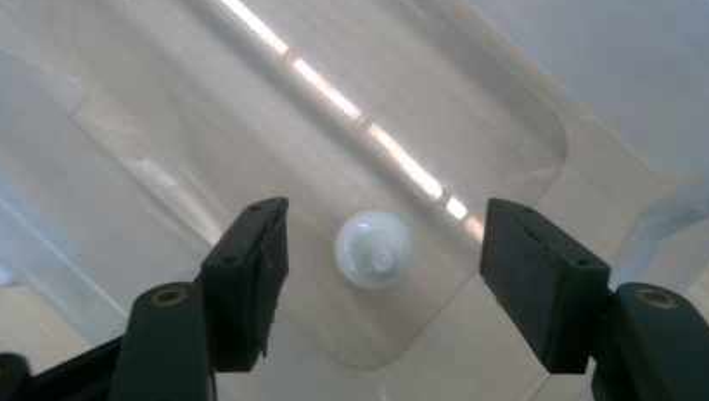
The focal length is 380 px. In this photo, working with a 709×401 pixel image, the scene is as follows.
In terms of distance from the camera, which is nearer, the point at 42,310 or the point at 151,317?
the point at 151,317

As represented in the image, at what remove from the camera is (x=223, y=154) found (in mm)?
197

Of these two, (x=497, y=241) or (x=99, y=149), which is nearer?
(x=497, y=241)

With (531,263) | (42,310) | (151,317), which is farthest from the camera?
(42,310)

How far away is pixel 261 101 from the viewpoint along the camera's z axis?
0.198m

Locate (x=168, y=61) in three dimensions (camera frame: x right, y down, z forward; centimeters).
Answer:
(-9.9, -7.4, 19.7)

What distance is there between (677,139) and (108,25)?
1.017 feet

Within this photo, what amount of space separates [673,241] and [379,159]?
0.534ft

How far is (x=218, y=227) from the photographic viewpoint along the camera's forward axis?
0.196 m

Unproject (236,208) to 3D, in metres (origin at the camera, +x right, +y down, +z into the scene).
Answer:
(-0.062, 0.004, 0.197)

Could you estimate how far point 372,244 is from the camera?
19.6 cm

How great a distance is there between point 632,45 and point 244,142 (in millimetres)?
214

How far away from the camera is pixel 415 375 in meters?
0.197

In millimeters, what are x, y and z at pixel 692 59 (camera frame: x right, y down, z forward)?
(181, -76, 202)

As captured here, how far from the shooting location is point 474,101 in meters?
0.200

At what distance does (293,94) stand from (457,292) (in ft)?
0.446

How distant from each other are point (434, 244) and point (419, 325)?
0.043 metres

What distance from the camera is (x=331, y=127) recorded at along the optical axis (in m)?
0.198

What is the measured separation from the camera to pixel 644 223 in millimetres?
201

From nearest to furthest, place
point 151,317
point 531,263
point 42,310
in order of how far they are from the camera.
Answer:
point 151,317 < point 531,263 < point 42,310

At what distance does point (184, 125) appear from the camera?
0.197 m

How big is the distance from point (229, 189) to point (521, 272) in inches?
6.03

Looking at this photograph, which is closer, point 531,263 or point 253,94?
point 531,263
